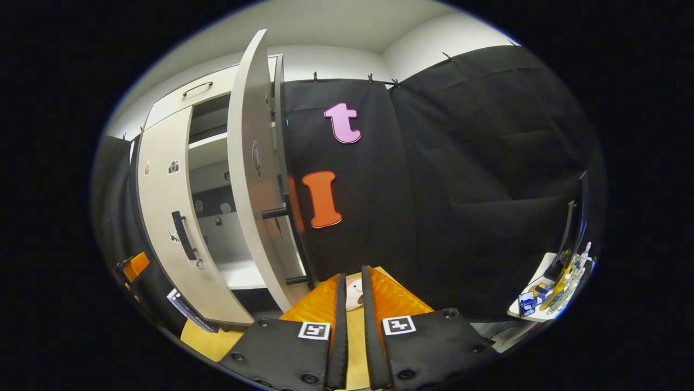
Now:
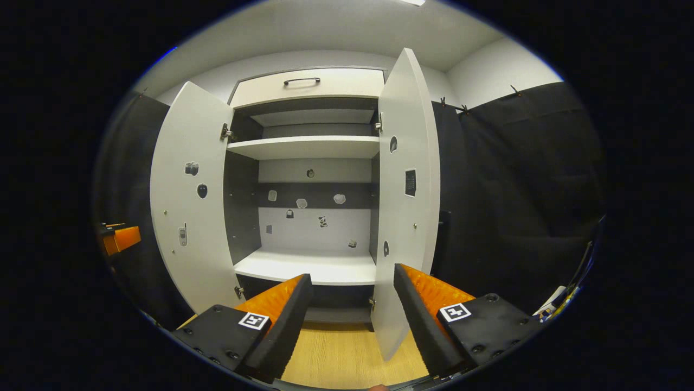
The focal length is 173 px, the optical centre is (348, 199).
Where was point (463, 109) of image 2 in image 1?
[394, 83]
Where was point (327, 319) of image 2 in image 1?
hidden
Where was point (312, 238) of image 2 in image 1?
[245, 241]
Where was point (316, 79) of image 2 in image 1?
[209, 83]
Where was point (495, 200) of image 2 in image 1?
[440, 169]
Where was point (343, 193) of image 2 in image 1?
hidden
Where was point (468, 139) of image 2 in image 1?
[401, 112]
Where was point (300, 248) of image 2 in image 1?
[238, 253]
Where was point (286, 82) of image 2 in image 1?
[185, 93]
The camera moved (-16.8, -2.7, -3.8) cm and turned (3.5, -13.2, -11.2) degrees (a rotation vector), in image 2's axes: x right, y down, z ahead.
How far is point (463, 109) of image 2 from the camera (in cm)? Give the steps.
Match in image 1: (394, 83)
Lens distortion: too large to triangulate
Depth ≈ 103.0 cm
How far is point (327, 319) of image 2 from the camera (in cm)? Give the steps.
Match in image 1: hidden, so can't triangulate
Depth ≈ 56.0 cm
